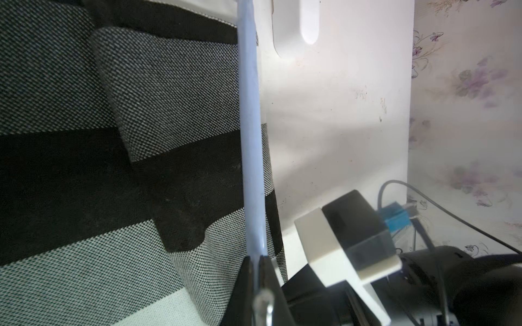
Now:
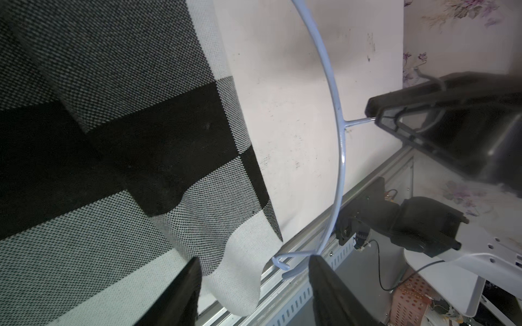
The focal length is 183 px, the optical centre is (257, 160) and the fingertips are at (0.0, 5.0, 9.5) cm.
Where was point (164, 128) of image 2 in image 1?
[200, 164]
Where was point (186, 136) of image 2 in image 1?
[218, 173]
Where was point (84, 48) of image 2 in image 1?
[152, 87]
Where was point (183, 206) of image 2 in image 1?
[206, 245]
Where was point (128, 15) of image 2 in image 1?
[191, 63]
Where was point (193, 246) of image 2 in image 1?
[210, 290]
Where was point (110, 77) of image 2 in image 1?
[166, 113]
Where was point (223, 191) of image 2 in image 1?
[241, 232]
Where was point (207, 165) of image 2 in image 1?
[230, 204]
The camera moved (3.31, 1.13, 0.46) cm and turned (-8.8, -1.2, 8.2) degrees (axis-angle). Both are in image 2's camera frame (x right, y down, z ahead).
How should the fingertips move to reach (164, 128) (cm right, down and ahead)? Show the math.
Match in image 1: (200, 164)
Lens distortion: small
Corrected for the turn = (200, 164) rotated by (8.8, 1.2, -8.2) degrees = (203, 144)
Parallax in x = 203 - 164 = 39 px
Pixels from centre = 203 - 257 = -54 px
Depth = (focal length * move right - pixels from centre * move ahead) / parallax = (183 * 3.31 - (-54) * 0.46) / 39 = (605.73 - (-24.84)) / 39 = 630.57 / 39 = 16.2 cm
Right of the camera: about -8.3 cm
Down from the camera: about -2.6 cm
From the fingertips = (right, down, depth) - fingertips = (-8.3, -2.6, 16.2) - (0.0, 5.0, 9.5) = (-8.3, -7.6, 6.7) cm
Between the fingers? no
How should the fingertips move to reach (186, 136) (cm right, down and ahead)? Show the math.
Match in image 1: (218, 173)
Lens distortion: small
Corrected for the turn = (218, 173) rotated by (8.8, 1.2, -8.2) degrees = (222, 150)
Parallax in x = 222 - 186 = 36 px
Pixels from centre = 222 - 257 = -35 px
Depth = (focal length * move right - pixels from centre * move ahead) / parallax = (183 * 3.31 - (-35) * 0.46) / 36 = (605.73 - (-16.1)) / 36 = 621.83 / 36 = 17.3 cm
Right of the camera = (x - centre x) * depth / focal length = (186 - 257) * 17.3 / 183 = -6.7 cm
Down from the camera = (y - centre y) * depth / focal length = (136 - 160) * 17.3 / 183 = -2.3 cm
From the fingertips = (right, down, depth) - fingertips = (-6.7, -2.3, 17.3) - (0.0, 5.0, 9.5) = (-6.7, -7.3, 7.8) cm
Between the fingers? no
